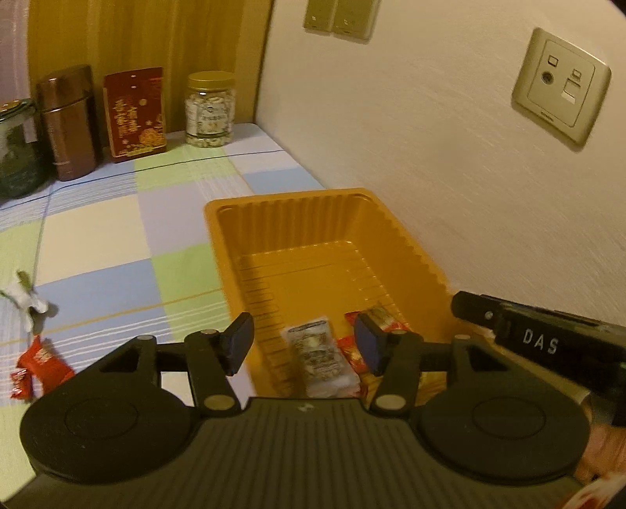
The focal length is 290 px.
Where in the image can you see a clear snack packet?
(319,358)

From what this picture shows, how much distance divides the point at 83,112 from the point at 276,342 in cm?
47.2

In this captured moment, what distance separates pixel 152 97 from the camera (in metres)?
0.40

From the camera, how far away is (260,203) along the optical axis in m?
0.31

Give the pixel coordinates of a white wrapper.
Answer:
(27, 300)

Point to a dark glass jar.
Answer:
[18,148]

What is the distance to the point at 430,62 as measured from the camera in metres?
0.26

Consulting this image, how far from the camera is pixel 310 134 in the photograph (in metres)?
0.48

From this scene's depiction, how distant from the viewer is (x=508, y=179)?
0.752 feet

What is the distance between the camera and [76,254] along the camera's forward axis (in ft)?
0.94

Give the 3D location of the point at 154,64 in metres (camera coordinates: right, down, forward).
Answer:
(-0.289, -0.353, 0.428)

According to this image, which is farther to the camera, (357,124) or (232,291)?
(357,124)

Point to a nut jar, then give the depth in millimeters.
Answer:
(210, 109), 467 millimeters

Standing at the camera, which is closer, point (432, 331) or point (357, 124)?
point (432, 331)

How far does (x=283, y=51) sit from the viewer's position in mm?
481

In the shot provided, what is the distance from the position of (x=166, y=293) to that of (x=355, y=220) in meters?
0.24

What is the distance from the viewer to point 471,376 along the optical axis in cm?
6.4

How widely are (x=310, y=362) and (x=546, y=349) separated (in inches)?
7.02

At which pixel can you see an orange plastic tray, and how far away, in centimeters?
[297,230], 34.9 centimeters

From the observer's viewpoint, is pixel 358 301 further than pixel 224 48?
No

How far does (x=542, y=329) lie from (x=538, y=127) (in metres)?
0.21

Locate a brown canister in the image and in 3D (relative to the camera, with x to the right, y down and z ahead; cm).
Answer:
(68, 121), at (-38.8, -20.7, 32.9)

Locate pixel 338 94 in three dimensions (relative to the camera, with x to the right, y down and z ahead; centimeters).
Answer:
(5.1, -23.2, 39.7)
